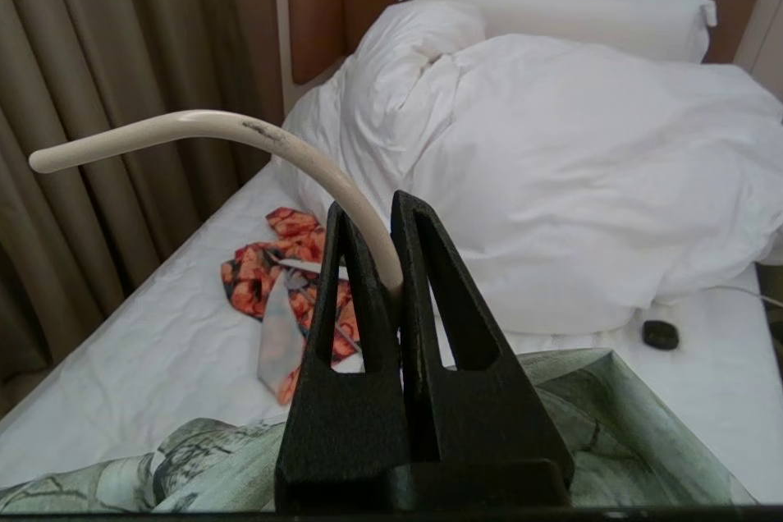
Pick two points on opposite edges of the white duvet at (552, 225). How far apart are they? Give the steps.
Actual size: about 54.4 cm
Endpoints: (528, 331), (593, 45)
Size in the image = sqrt((593 - 528)^2 + (331 - 45)^2) = 293 px
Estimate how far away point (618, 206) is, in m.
0.86
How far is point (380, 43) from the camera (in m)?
1.07
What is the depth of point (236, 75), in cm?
194.1
